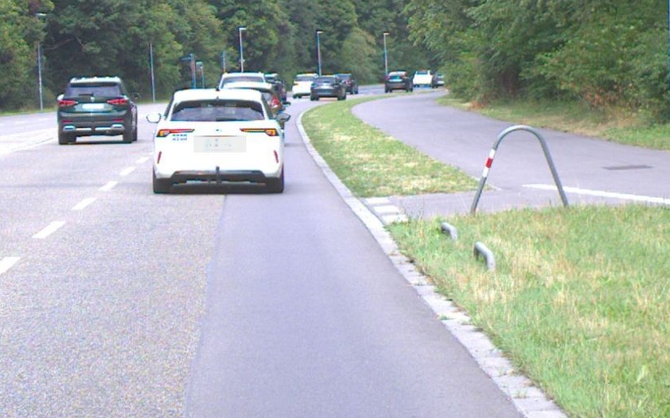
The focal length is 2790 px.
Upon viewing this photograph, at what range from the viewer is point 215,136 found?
36213 millimetres

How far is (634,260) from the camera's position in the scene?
22.1m

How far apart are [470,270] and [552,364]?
644 cm

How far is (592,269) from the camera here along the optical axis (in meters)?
21.4

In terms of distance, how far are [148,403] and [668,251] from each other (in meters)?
9.87

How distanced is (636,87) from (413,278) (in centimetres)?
4568

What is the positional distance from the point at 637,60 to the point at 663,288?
4585 cm

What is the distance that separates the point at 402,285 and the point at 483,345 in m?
4.72

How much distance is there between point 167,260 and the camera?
78.8ft

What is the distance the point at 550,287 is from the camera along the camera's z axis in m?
19.6

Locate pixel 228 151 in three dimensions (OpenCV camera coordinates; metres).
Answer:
(-1.39, -0.75, 36.22)

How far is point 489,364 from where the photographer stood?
15.5 metres

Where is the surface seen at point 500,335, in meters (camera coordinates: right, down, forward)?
(1.00, 0.76, 16.94)

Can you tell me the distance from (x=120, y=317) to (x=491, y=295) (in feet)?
8.31

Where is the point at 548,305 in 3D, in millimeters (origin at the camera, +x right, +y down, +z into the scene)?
(1401, 631, 18410)

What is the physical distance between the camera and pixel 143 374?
15.0 meters

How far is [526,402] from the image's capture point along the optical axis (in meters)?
13.5

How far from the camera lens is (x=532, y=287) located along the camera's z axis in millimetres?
19354
